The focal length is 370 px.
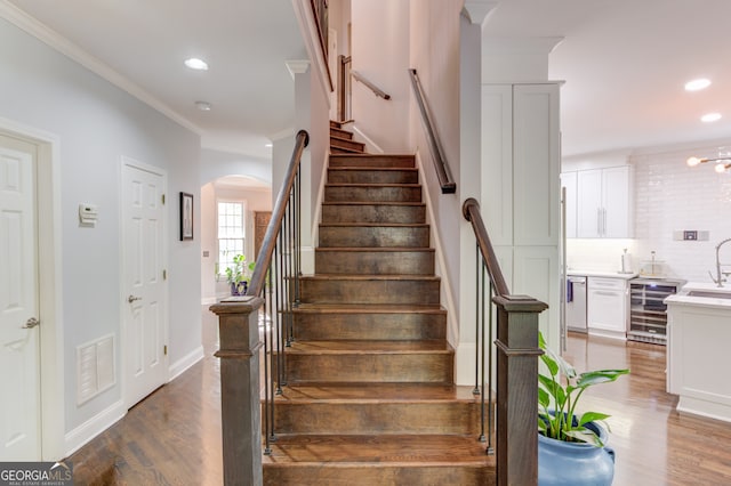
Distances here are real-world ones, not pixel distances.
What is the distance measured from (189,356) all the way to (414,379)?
9.93 ft

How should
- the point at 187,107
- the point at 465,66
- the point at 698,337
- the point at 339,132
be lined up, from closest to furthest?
1. the point at 465,66
2. the point at 698,337
3. the point at 187,107
4. the point at 339,132

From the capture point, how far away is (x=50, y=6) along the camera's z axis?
77.9 inches

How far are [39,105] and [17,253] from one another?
0.90m

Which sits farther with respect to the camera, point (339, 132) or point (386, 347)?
point (339, 132)

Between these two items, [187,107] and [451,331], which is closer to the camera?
[451,331]

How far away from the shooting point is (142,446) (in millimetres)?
2531

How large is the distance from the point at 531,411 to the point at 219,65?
2.92 meters

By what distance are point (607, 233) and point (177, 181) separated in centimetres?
601

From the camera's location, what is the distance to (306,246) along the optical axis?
2.86 meters

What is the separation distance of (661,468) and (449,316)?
1607mm

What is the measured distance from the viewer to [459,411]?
1919 millimetres

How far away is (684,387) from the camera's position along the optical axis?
10.1ft

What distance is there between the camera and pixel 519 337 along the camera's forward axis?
1.41 metres

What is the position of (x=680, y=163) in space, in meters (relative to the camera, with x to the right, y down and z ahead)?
(4.47, -1.13, 5.20)

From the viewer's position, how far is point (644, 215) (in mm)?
5484

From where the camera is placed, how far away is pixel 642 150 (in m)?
5.46

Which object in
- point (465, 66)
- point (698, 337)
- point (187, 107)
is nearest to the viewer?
point (465, 66)

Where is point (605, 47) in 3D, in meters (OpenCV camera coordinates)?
(1.70, -1.38, 2.59)

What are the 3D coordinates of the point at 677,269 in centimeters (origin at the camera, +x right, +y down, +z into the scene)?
(447, 38, 523)

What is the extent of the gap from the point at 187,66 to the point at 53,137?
100cm

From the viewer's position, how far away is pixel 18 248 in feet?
7.06

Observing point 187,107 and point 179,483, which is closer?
point 179,483
